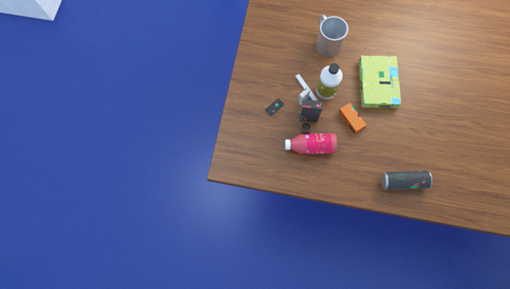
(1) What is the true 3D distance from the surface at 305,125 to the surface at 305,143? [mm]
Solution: 94 millimetres
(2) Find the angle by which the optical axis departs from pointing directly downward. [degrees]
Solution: 18 degrees
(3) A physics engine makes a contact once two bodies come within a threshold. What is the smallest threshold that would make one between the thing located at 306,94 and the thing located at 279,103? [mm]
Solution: 45 millimetres
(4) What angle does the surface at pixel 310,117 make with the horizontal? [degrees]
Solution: 90 degrees
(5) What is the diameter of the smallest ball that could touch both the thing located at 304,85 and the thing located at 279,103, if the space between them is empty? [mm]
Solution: 85 millimetres
